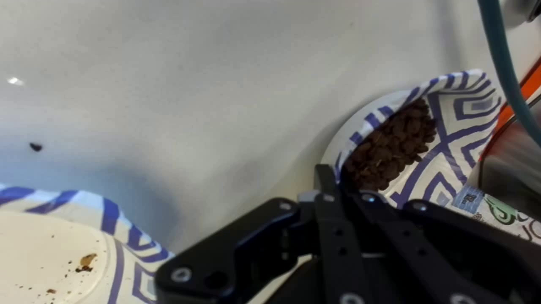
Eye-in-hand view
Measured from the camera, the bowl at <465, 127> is 20.8 centimetres away.
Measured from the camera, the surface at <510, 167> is 28.7 centimetres away.
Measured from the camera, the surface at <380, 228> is 10.2 centimetres away.
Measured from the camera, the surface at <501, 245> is 9.8 centimetres away.
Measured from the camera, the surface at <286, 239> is 12.0 centimetres away.
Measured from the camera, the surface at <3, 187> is 8.6 centimetres away.
